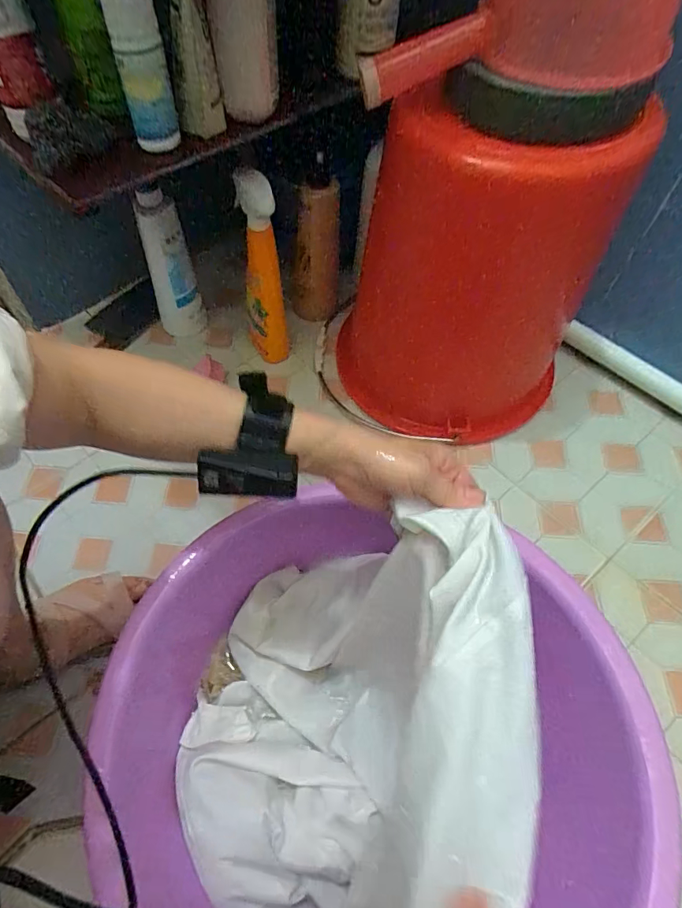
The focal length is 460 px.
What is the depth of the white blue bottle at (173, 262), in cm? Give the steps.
Edge pixels: (148, 189), (189, 338)
Real size ≈ 24.3 cm
Size in the image = √((189 - 148)² + (338 - 189)²) = 155 px
Depth = focal length · real size / size in the image = 460 · 24.3 / 155 = 72.1 cm
